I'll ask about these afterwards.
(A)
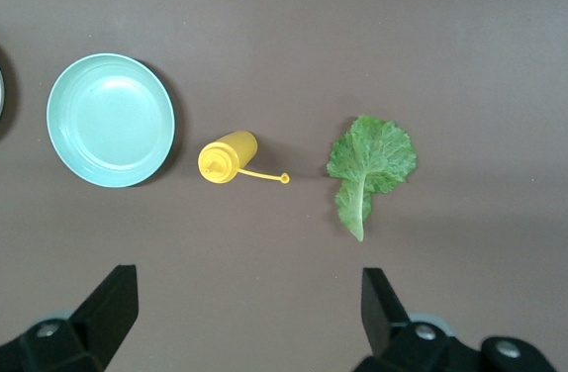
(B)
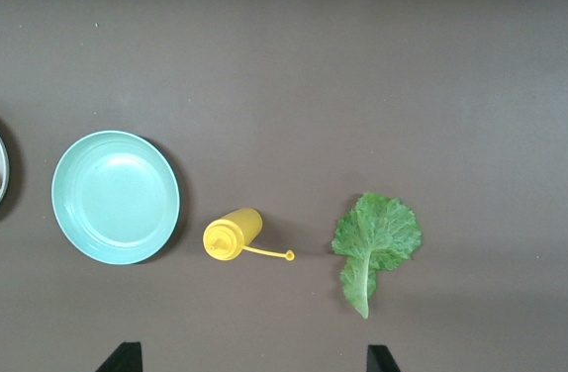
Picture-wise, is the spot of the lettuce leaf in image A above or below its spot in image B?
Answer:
above
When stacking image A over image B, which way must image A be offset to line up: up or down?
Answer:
down
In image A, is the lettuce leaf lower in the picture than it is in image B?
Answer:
no
